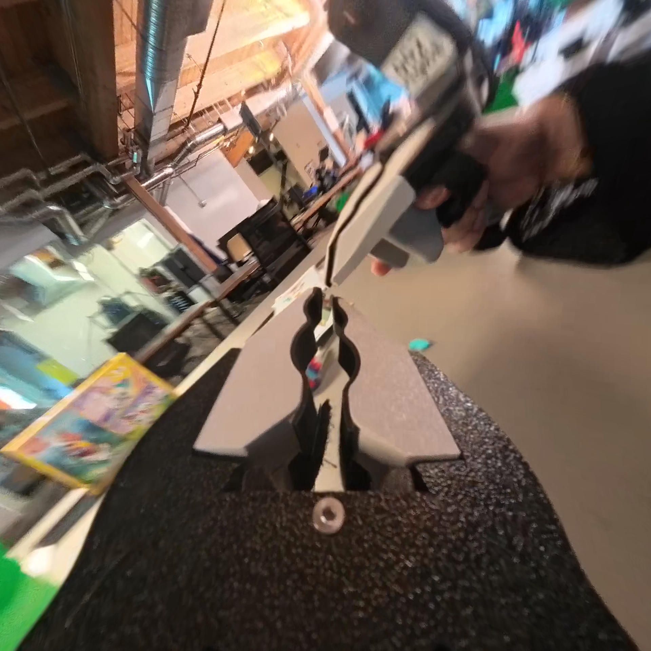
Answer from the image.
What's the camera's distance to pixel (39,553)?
0.404 meters
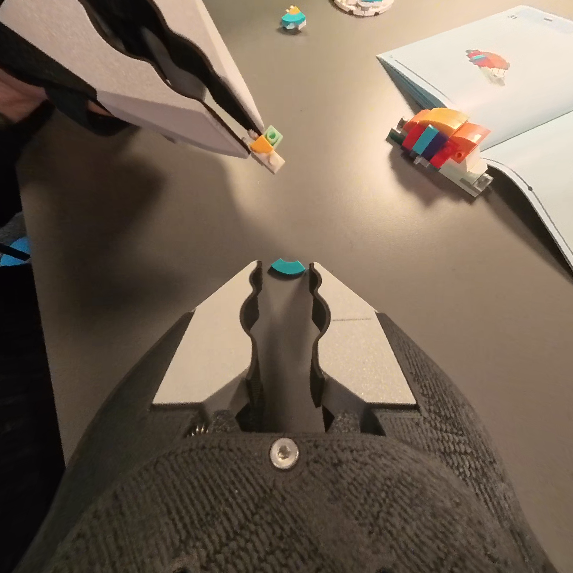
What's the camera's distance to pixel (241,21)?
0.226 meters
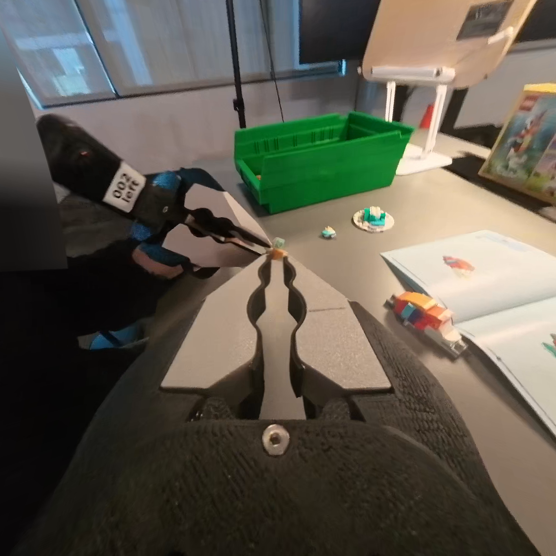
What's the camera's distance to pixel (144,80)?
2.245 meters
